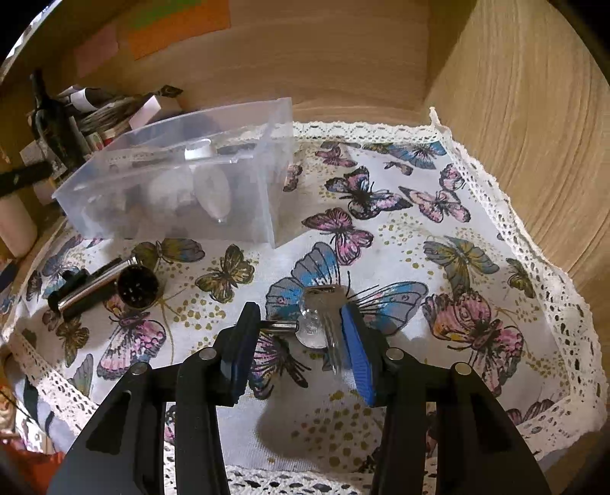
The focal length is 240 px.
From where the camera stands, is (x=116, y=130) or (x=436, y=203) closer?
(x=436, y=203)

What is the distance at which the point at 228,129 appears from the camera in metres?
0.260

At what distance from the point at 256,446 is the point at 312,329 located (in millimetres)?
69

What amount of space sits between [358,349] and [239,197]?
0.371 ft

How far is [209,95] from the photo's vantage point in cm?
32.2

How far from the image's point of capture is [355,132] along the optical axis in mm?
293

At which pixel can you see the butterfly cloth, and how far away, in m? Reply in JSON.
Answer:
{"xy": [438, 236], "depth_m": 0.166}

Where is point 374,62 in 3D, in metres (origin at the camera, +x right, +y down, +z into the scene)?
(0.119, -0.301, 0.267)

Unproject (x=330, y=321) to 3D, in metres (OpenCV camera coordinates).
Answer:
(0.016, 0.035, 0.115)

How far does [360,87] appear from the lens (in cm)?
30.5

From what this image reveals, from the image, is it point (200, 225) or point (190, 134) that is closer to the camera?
point (200, 225)

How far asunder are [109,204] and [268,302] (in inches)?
6.48

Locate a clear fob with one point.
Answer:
(320, 320)

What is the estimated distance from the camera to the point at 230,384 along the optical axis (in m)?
0.066

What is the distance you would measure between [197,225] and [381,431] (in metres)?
0.180

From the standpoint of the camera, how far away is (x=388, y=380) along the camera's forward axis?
66 millimetres

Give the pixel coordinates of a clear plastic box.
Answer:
(179, 183)

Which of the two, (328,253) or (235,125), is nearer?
(328,253)

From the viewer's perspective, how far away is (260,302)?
0.467 feet

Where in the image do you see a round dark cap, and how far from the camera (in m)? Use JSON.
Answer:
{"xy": [137, 286], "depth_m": 0.137}

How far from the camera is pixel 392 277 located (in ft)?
0.469
